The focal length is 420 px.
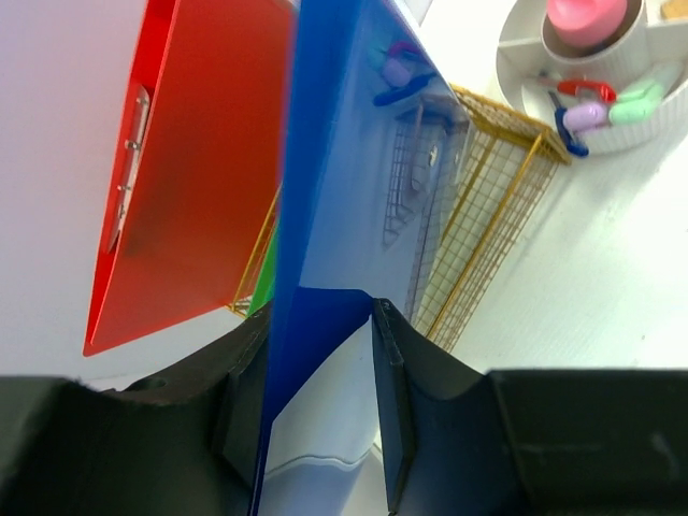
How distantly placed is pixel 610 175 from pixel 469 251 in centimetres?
14.6

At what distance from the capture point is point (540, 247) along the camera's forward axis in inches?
16.01

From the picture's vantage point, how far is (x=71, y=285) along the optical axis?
385 millimetres

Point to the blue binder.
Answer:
(344, 161)

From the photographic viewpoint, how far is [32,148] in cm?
30.7

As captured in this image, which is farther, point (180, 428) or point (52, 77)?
point (52, 77)

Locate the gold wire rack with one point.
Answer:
[489,204]

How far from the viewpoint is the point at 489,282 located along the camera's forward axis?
437 mm

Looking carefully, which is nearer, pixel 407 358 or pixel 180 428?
pixel 180 428

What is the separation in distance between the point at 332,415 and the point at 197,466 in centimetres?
8.0

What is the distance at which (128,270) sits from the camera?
243mm

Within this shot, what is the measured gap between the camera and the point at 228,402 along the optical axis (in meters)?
0.078

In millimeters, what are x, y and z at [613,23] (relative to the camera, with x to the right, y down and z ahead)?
(169, -153, 264)

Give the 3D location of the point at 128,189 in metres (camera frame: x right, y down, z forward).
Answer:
(-0.117, -0.039, 0.223)

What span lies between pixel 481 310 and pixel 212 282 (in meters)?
0.273

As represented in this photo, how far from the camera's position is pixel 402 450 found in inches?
3.09

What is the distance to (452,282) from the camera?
0.462m

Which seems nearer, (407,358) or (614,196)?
(407,358)

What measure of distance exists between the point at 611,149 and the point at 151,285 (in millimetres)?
369
